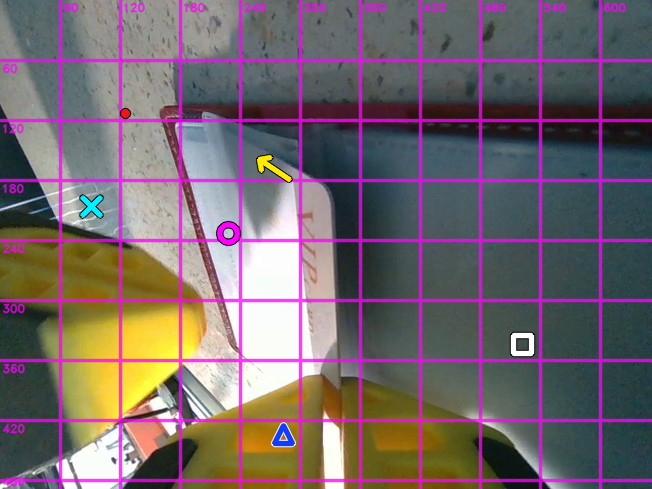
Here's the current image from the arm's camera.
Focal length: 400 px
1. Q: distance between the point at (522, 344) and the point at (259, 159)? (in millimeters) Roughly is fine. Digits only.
70
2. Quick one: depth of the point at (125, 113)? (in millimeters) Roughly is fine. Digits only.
173
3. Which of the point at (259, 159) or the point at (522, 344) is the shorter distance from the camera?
point at (522, 344)
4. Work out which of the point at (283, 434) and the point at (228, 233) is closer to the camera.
point at (283, 434)
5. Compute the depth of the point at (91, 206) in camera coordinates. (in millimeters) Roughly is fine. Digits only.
324
